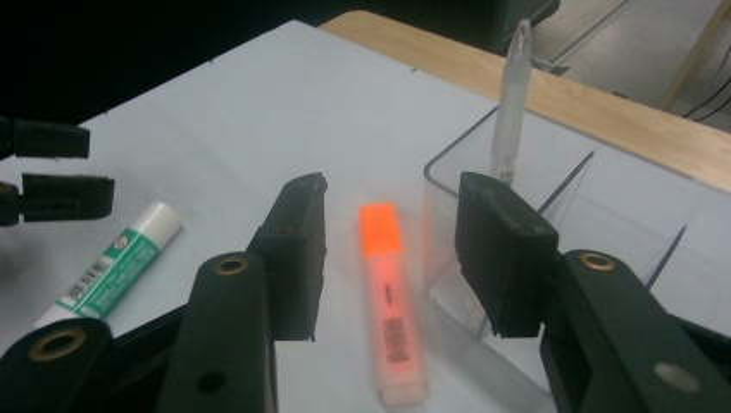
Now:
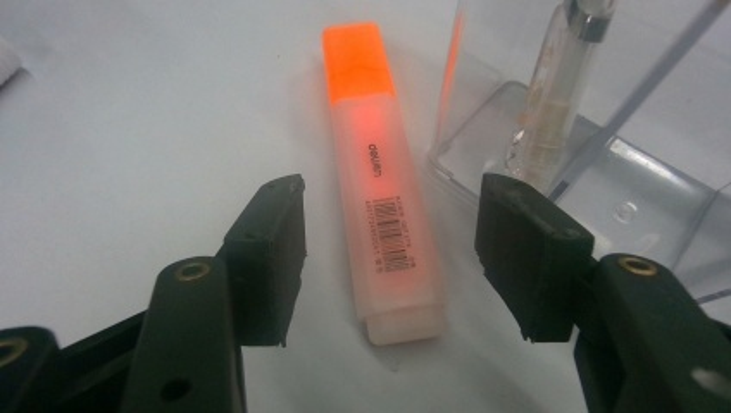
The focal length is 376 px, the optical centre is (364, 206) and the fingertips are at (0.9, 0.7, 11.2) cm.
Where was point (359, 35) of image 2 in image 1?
[382, 212]
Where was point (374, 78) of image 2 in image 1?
[390, 240]
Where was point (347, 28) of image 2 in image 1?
[375, 208]
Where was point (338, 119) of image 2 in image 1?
[368, 267]
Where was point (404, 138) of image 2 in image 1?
[406, 280]
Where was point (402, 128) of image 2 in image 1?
[405, 273]
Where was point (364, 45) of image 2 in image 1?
[385, 219]
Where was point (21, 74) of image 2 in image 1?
[182, 230]
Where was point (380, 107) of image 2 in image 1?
[393, 260]
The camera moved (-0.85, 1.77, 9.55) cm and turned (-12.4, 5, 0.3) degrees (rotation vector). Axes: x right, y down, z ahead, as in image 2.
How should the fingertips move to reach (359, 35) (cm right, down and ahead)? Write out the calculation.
In image 1: (382, 212)
Lens distortion: small
With the camera's turn undone = (382, 212) rotated by (12.4, -5, -0.3) degrees = (349, 130)
Disparity in y = 130 - 35 = 95 px
Pixels from centre = 130 - 206 = -76 px
Depth = (focal length * move down - pixels from centre * move ahead) / disparity = (376 * 1.77 - (-76) * 9.55) / 95 = (665.52 - (-725.8)) / 95 = 1391.32 / 95 = 14.6 cm
Right of the camera = (x - centre x) * depth / focal length = (359 - 364) * 14.6 / 376 = -0.2 cm
Down from the camera = (y - centre y) * depth / focal length = (35 - 206) * 14.6 / 376 = -6.6 cm
From the fingertips = (right, down, depth) - fingertips = (-0.2, -6.6, 14.6) - (0.9, 0.7, 11.2) = (-1.1, -7.3, 3.4) cm
Would closing now pinch that exact spot? no
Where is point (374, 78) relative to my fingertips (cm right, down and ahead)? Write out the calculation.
In image 1: (390, 240)
Lens distortion: small
With the camera's turn undone = (390, 240) rotated by (12.4, -5, -0.3) degrees = (357, 158)
Disparity in y = 158 - 78 = 80 px
Pixels from centre = 158 - 206 = -48 px
Depth = (focal length * move down - pixels from centre * move ahead) / disparity = (376 * 1.77 - (-48) * 9.55) / 80 = (665.52 - (-458.4)) / 80 = 1123.92 / 80 = 14.0 cm
Right of the camera = (x - centre x) * depth / focal length = (374 - 364) * 14.0 / 376 = 0.4 cm
Down from the camera = (y - centre y) * depth / focal length = (78 - 206) * 14.0 / 376 = -4.8 cm
From the fingertips = (right, down, depth) - fingertips = (0.4, -4.8, 14.0) - (0.9, 0.7, 11.2) = (-0.5, -5.5, 2.8) cm
Would closing now pinch that exact spot? no
